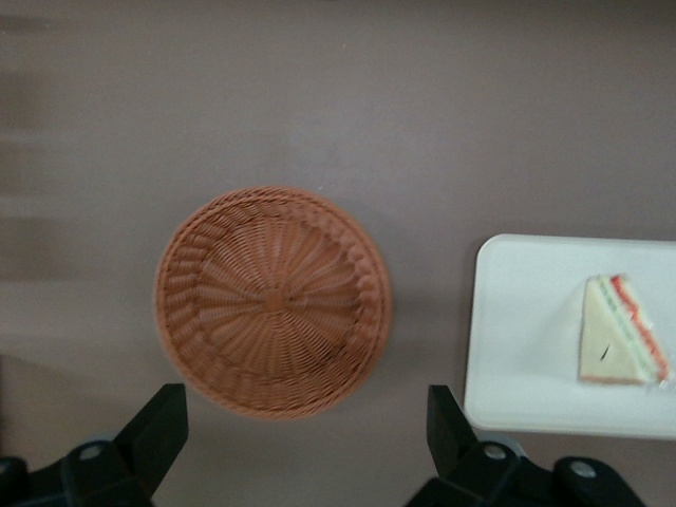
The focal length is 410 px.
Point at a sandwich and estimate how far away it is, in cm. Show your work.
Position in the image: (623, 333)
Opposite edges: (625, 277), (625, 385)
Size in pixels = 385 − 277 = 108 px
Real size ≈ 14.1 cm
Distance from the camera = focal length × real size / size in pixels = 410 × 14.1 / 108 = 53.5 cm
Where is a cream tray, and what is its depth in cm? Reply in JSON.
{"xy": [523, 338], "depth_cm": 55.1}
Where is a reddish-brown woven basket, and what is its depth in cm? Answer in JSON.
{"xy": [273, 301], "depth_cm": 54.2}
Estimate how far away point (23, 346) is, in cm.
57.3
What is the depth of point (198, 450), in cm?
58.2
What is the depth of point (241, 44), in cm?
52.3
